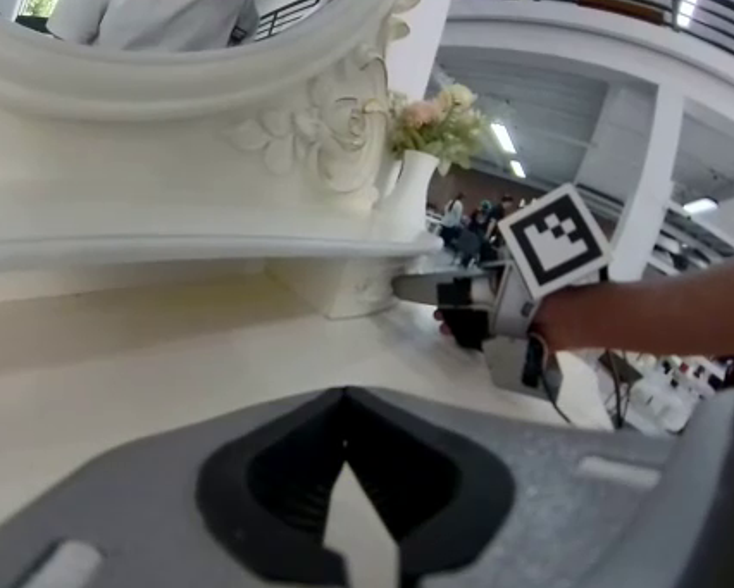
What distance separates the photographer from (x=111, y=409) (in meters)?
0.106

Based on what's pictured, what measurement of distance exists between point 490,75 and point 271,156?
386.7cm

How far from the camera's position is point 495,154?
4489 millimetres

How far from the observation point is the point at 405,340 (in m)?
0.300

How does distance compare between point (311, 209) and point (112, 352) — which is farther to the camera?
point (311, 209)

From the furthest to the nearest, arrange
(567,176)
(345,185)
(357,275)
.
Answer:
(567,176)
(345,185)
(357,275)

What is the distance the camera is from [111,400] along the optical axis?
11.0 cm

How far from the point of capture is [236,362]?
18.5 centimetres

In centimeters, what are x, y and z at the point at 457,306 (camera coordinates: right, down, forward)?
(8.5, 1.2, 24.3)

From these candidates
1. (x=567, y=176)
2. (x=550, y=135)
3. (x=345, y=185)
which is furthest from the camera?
(x=567, y=176)

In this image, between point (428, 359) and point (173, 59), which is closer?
point (173, 59)

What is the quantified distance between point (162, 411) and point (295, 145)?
260 millimetres

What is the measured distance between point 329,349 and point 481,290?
14.8cm

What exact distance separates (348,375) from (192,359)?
0.416 ft

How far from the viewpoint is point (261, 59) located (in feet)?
0.509

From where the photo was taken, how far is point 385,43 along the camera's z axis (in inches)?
9.52

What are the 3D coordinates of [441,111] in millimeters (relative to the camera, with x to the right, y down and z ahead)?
(124, -279, 344)

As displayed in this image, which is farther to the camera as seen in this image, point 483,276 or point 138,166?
point 483,276

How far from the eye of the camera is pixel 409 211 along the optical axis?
1.392 ft

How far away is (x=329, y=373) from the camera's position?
0.216 metres

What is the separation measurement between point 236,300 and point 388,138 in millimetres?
314

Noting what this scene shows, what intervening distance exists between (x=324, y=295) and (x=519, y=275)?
0.187 m

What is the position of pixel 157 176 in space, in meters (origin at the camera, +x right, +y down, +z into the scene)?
(-0.167, -0.091, 0.156)
